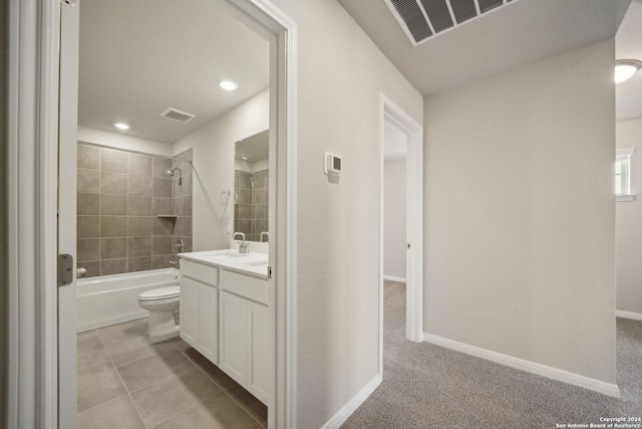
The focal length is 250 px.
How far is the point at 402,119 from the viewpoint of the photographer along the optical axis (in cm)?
216

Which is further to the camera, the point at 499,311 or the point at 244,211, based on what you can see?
the point at 244,211

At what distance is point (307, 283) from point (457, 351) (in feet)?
6.19

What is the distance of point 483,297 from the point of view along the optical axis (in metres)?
2.18

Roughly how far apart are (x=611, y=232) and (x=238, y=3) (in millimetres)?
2593

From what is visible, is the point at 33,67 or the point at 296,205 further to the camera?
the point at 296,205

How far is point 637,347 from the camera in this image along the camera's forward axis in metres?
2.30

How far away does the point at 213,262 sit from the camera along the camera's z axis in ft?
6.16

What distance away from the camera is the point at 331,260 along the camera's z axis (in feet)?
4.63

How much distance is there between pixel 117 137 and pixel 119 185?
2.34 feet

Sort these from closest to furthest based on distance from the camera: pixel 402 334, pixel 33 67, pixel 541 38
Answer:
pixel 33 67
pixel 541 38
pixel 402 334

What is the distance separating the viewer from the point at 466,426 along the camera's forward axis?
1.42 meters

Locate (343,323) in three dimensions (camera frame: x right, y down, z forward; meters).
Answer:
(0.14, 0.65, 1.50)

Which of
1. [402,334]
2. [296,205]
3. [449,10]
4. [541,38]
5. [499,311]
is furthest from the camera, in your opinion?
[402,334]

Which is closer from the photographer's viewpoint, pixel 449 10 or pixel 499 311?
pixel 449 10

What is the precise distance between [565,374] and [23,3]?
10.6ft

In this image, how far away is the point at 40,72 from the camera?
0.59 metres

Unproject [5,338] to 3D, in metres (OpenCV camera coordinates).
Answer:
(-0.70, 0.27, 0.55)

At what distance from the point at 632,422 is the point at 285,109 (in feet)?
8.62

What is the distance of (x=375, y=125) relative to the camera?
1.79 m

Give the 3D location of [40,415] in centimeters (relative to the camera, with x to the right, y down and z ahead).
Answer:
(-65, 47, 58)

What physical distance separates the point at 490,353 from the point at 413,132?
2074 mm

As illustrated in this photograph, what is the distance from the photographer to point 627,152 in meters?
3.03
